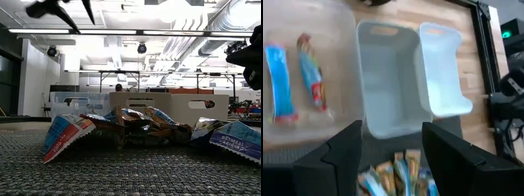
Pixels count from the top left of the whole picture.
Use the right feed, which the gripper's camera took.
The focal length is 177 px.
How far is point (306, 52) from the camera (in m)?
0.287
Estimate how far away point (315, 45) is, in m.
0.329
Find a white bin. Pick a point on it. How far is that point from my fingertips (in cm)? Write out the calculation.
Where the fingertips would meet: at (396, 130), depth ~ 11.0 cm
White bin: at (443, 81), depth ~ 45.8 cm
Ahead = object depth - fingertip depth = 45.8 - 11.0 = 34.8 cm
Right of the fingertips ~ 15.5 cm
Down from the fingertips ~ -6.5 cm
Distance = sqrt(ahead**2 + right**2 + down**2) = sqrt(34.8**2 + 15.5**2 + (-6.5)**2) = 38.6 cm
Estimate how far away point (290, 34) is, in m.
0.310
